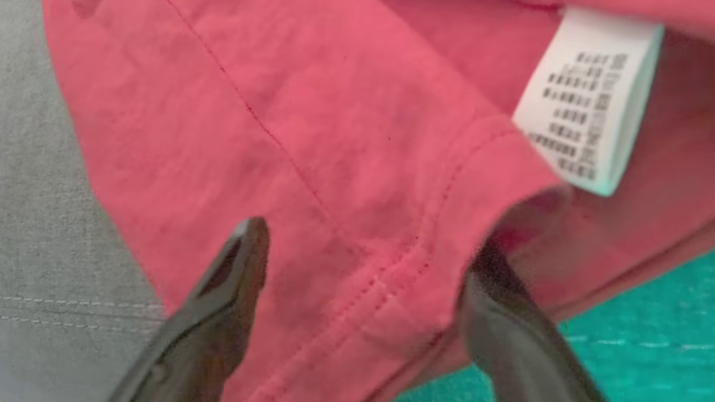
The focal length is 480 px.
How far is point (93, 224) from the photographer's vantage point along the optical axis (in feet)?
0.47

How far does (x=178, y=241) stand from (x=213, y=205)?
0.044 feet

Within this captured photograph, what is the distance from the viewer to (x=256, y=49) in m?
0.12

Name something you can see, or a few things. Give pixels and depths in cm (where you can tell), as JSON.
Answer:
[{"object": "label", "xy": [591, 96]}, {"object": "shirt", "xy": [271, 54], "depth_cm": 11.5}]

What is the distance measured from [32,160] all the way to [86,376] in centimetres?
7.6

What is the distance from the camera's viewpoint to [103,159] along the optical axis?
0.456 feet

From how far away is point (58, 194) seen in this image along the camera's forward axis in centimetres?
15.4

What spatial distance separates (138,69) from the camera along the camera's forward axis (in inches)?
5.46

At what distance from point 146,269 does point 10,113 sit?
110 mm

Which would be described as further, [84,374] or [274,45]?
[84,374]

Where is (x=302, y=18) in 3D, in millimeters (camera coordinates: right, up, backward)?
(-13, 44, -113)

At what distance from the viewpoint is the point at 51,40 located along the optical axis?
16.7 cm

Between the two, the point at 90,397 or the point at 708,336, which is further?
the point at 90,397

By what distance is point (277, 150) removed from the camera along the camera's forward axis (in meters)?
0.11

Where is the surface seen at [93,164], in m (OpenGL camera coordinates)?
(-0.079, 0.011, -0.141)

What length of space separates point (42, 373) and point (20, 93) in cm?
10.5

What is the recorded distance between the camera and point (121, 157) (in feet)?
0.44

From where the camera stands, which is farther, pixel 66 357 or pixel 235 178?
pixel 66 357
